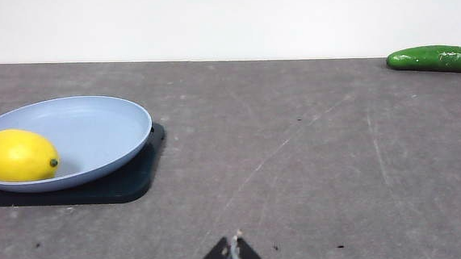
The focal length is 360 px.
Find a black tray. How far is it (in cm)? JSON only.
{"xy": [127, 183], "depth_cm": 36.3}
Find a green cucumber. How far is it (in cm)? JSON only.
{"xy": [430, 58], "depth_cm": 62.8}
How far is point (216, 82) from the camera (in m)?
0.620
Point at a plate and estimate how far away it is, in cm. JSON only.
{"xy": [97, 132], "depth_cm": 44.7}
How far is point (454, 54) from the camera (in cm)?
61.9
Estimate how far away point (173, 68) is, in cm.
68.7
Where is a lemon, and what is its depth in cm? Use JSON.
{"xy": [14, 155], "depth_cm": 32.6}
